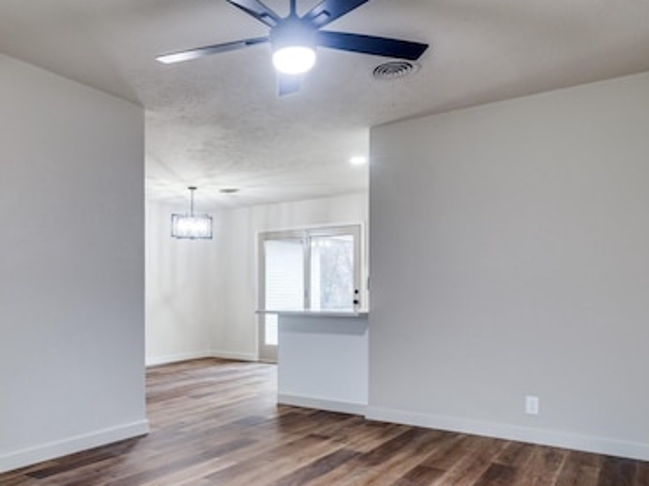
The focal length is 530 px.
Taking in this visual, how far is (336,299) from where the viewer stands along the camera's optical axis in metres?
7.70

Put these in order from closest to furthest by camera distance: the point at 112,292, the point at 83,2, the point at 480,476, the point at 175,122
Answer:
1. the point at 83,2
2. the point at 480,476
3. the point at 112,292
4. the point at 175,122

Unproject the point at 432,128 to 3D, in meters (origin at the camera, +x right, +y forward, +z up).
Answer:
(0.83, 4.40, 0.89)

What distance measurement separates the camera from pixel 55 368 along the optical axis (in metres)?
3.21

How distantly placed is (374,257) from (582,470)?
212 centimetres

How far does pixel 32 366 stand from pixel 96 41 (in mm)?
1981

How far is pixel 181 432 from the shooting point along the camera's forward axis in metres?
3.85

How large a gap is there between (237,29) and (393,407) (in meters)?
3.06

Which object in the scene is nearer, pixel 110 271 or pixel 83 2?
pixel 83 2

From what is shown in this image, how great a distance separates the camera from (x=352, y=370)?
4.67 metres

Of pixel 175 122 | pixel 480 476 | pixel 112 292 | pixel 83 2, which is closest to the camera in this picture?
pixel 83 2

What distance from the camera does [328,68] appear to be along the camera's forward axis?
3.46 metres

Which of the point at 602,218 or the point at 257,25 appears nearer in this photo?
the point at 257,25

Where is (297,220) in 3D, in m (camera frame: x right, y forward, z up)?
(-0.44, 8.10, 0.33)

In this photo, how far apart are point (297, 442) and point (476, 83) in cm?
277

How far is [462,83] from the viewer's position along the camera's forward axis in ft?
12.5

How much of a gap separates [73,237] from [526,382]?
332 cm

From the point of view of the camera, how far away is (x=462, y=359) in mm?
4095

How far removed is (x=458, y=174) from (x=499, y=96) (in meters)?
0.60

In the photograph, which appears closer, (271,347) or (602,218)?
(602,218)

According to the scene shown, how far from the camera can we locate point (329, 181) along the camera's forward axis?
265 inches

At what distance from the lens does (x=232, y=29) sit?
2910 millimetres

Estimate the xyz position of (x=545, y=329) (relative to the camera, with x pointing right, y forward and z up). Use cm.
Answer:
(153, 383, -62)
